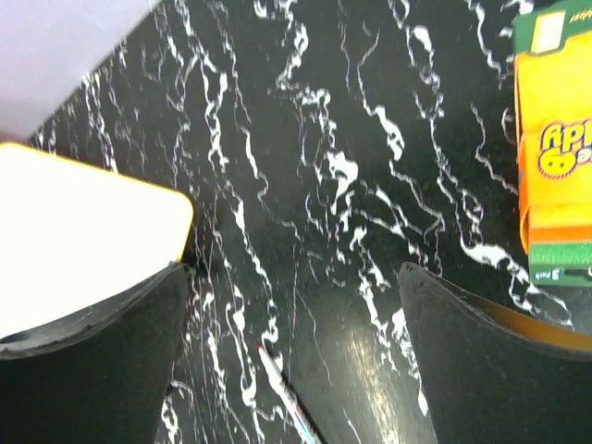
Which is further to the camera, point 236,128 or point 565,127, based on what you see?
point 236,128

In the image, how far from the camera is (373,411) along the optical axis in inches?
11.96

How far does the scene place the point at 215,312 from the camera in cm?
40.0

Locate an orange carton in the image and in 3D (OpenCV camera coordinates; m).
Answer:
[555, 156], at (0.140, -0.038, 0.196)

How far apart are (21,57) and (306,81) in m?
0.45

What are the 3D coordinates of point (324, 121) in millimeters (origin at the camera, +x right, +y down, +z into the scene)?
(24, -101, 350)

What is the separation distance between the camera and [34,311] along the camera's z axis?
1.293 ft

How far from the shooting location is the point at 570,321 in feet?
0.79

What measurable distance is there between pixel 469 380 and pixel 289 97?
13.17 inches

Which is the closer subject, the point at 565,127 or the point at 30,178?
the point at 565,127

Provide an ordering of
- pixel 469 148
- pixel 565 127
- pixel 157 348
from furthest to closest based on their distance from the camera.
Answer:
pixel 469 148 > pixel 565 127 > pixel 157 348

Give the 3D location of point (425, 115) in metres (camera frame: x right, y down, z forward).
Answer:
(0.105, -0.093, 0.302)

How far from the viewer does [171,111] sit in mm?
465

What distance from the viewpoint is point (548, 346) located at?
6.3 centimetres

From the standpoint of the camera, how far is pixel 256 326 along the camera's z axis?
1.215 ft

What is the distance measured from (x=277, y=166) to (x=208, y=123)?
0.12 m

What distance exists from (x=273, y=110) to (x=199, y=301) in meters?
0.23

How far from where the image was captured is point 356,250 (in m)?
0.32
